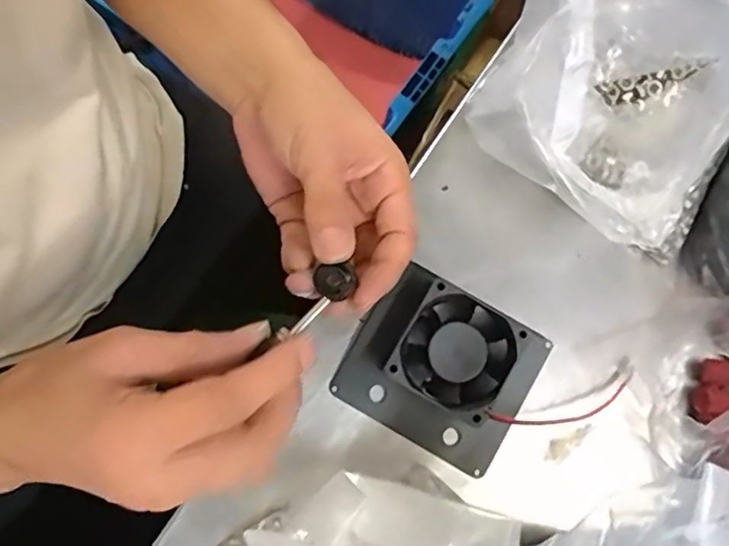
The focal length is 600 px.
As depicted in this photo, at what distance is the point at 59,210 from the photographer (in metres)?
0.40

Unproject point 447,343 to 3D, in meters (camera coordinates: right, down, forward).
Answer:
(0.044, 0.037, 0.319)

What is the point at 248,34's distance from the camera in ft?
1.07

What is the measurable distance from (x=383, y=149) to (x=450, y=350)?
110 mm

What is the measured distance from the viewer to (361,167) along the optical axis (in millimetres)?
301

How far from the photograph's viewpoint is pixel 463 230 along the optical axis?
37.3 cm

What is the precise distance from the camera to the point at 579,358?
0.36 m

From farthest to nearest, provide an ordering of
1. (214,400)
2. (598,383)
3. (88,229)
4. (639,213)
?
1. (88,229)
2. (598,383)
3. (639,213)
4. (214,400)

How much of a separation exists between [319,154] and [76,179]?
0.22 metres

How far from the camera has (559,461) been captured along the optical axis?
1.137 feet

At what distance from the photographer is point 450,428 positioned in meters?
0.34

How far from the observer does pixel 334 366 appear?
342mm

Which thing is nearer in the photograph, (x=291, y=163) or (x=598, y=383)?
(x=291, y=163)

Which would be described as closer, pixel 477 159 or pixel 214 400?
pixel 214 400

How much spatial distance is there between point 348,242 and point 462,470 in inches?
6.08

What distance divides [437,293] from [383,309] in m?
0.04

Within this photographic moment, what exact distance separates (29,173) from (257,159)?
0.546ft

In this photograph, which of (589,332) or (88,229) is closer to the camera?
(589,332)

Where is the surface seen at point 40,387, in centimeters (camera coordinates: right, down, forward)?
(-12.8, 4.5, 23.8)

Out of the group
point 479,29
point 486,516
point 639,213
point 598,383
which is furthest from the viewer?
point 479,29

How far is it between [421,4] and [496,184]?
0.76 metres

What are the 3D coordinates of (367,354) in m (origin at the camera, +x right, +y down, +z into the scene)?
(0.002, 0.046, 0.344)

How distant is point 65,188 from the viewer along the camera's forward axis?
40.0cm
